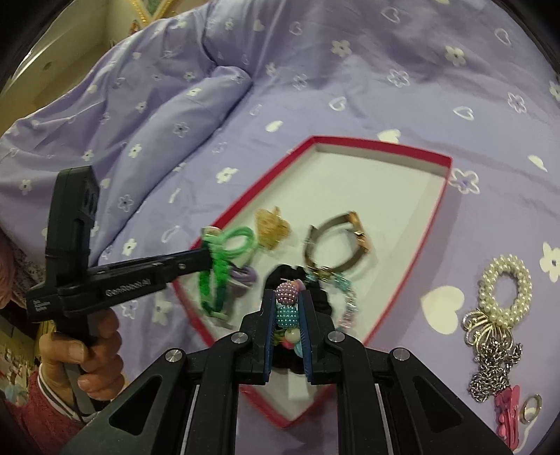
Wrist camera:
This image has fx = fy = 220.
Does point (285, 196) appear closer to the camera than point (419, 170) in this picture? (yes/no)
No

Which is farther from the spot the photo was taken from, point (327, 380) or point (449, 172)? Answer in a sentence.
Comparing point (449, 172) and point (327, 380), the more distant object is point (449, 172).

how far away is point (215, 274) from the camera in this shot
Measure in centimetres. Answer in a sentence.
The range from the camera to point (215, 274) is 19.1 centimeters.

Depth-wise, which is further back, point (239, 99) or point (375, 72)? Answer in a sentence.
As for point (239, 99) and point (375, 72), the farther away is point (239, 99).

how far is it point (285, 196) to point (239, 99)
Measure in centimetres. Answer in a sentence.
Measured point to point, point (285, 196) and point (239, 99) are 50.2 centimeters apart.

